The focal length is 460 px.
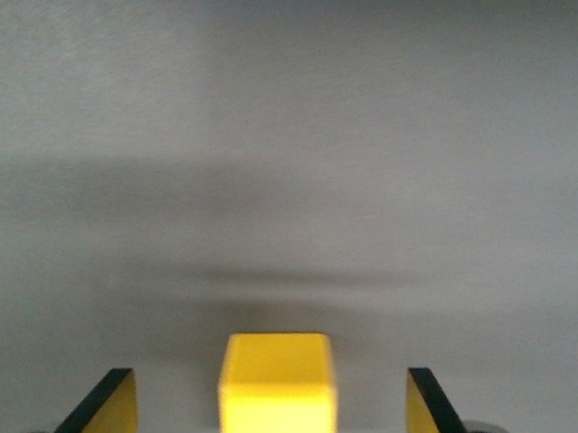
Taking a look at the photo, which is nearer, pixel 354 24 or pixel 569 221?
pixel 354 24

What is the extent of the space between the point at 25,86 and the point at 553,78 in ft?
0.838

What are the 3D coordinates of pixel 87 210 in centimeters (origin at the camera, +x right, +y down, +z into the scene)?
(-10.2, -0.3, 23.5)

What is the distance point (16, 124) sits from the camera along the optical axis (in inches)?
8.85

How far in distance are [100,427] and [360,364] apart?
16.2 cm

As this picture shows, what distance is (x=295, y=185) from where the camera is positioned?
0.766ft

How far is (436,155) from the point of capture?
23.1 cm

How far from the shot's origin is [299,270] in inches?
9.59

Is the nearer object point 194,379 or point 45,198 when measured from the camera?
point 45,198

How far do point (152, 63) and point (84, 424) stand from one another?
16.3cm

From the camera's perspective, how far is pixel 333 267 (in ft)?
0.799

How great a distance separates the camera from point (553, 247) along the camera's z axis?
0.243 metres

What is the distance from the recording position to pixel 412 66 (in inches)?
8.73

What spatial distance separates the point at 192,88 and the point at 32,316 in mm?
149

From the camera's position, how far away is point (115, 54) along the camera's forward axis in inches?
8.59

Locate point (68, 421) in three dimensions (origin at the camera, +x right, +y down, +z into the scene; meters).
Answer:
(-0.056, 0.053, 0.117)

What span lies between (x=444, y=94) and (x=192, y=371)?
19.8 cm

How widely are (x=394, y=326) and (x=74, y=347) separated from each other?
176 millimetres

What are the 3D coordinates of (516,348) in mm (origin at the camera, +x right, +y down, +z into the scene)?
(128, 75, 256)

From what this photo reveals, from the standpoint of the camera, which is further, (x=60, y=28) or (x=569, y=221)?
(x=569, y=221)

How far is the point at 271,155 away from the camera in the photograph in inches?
9.05
